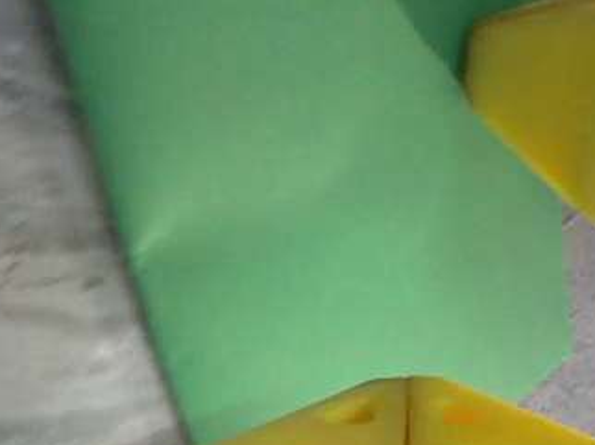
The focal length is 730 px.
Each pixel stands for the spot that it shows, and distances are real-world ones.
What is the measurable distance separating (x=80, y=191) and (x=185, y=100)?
0.02 metres

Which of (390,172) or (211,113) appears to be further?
(390,172)

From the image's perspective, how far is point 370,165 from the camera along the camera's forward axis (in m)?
0.13

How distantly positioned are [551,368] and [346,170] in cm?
9.2

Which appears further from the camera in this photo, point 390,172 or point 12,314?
point 390,172

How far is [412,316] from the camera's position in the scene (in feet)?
0.47

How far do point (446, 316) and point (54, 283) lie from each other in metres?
0.08

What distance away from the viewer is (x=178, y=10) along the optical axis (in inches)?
3.90

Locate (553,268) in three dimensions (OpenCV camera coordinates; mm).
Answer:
(62, 11, 171)

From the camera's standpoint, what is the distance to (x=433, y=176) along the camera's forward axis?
138mm

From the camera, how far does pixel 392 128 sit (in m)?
0.13

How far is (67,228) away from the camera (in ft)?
0.32

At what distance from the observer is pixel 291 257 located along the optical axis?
12.2 cm

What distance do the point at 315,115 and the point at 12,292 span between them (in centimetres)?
5.0

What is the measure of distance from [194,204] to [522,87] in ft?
0.19

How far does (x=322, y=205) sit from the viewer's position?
12.3 cm

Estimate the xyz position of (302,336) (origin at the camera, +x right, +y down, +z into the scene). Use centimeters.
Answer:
(0.1, 1.9, 12.8)

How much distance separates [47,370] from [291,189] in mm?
43

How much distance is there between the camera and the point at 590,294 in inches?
7.28

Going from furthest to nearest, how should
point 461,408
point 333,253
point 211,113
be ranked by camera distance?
point 333,253, point 211,113, point 461,408

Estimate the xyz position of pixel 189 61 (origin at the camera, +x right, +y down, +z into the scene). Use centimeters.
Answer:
(-1.5, -2.2, 10.2)

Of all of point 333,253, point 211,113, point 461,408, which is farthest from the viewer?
point 333,253

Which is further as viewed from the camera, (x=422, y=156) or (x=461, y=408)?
(x=422, y=156)
